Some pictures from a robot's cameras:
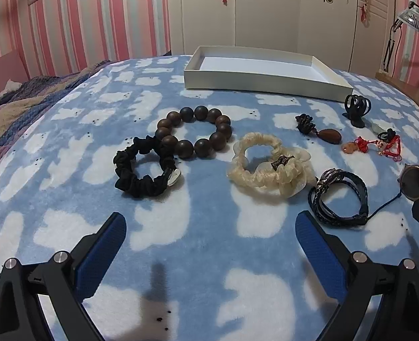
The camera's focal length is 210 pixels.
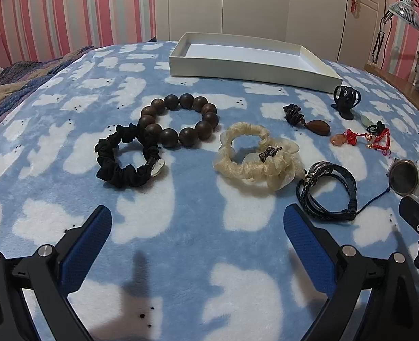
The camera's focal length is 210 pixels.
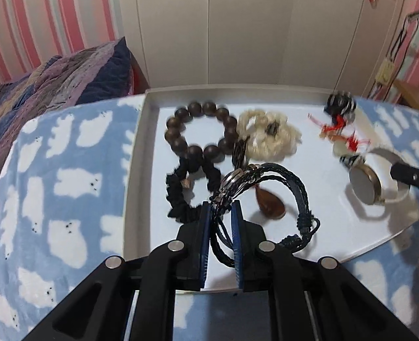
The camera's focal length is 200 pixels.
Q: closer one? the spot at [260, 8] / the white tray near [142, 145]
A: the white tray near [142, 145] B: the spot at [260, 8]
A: A: the white tray near [142, 145]
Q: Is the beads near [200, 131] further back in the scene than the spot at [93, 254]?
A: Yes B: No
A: A: Yes
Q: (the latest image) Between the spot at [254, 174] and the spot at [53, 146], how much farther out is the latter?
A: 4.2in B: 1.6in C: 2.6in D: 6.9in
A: A: 4.2in
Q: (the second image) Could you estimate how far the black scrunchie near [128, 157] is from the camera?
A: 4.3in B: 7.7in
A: B: 7.7in
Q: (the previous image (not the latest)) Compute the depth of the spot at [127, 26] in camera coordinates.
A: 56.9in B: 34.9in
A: A: 56.9in
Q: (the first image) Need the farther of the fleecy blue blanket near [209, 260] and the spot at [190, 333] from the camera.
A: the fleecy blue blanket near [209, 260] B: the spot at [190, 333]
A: A: the fleecy blue blanket near [209, 260]
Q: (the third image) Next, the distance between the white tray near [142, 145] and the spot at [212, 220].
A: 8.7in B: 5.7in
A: B: 5.7in
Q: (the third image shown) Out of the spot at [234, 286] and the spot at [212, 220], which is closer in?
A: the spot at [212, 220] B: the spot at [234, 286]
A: A: the spot at [212, 220]
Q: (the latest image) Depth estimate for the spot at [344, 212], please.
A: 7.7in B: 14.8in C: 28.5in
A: A: 7.7in
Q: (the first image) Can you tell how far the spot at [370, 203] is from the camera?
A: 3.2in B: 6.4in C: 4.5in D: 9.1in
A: B: 6.4in
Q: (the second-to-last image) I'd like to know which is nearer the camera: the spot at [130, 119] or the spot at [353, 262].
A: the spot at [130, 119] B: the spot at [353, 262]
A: B: the spot at [353, 262]
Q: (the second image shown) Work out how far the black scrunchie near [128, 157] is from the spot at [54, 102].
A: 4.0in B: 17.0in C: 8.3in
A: C: 8.3in
